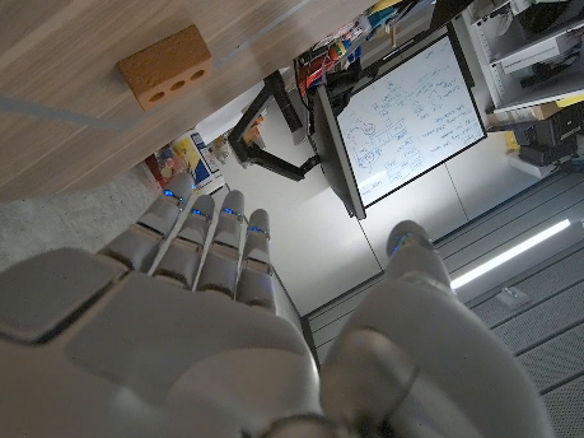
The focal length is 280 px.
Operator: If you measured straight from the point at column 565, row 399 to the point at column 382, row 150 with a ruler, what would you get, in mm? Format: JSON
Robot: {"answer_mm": 1580}
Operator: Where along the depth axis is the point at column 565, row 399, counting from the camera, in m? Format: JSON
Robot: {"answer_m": 1.257}
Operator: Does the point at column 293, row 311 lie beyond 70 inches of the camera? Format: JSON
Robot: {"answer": true}
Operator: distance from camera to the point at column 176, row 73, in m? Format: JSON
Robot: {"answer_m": 0.314}
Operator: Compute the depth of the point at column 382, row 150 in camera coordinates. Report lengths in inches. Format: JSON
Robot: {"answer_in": 87.3}
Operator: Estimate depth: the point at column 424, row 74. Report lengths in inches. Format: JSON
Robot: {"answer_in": 83.5}
